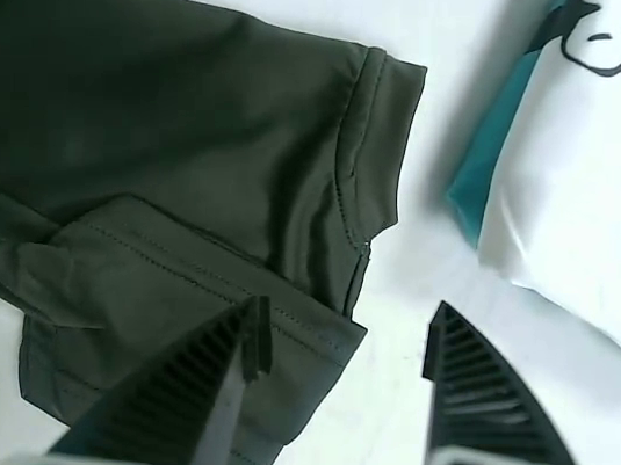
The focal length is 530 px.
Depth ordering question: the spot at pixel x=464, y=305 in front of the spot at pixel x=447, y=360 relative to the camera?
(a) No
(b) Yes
(a)
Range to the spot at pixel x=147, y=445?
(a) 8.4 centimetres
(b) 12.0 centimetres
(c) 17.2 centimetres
(a)
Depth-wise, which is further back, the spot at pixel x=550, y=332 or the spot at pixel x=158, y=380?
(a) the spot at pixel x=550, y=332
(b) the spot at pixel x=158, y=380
(a)
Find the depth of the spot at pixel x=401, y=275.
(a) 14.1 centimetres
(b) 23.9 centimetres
(b)
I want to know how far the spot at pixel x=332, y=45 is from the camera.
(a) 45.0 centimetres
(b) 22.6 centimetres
(b)
